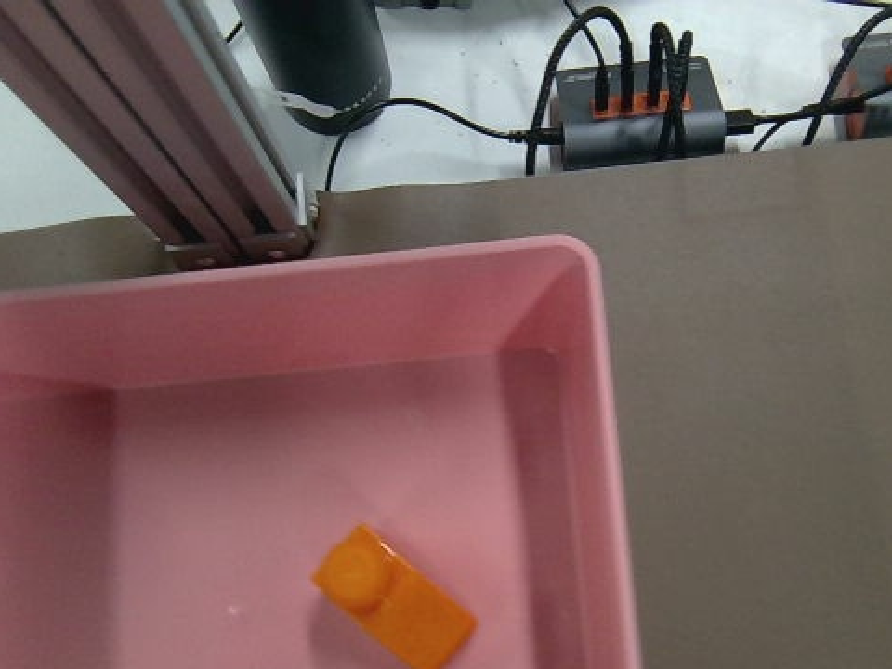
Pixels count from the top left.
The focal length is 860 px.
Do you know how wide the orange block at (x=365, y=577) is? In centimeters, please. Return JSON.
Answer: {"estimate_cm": 3.1}
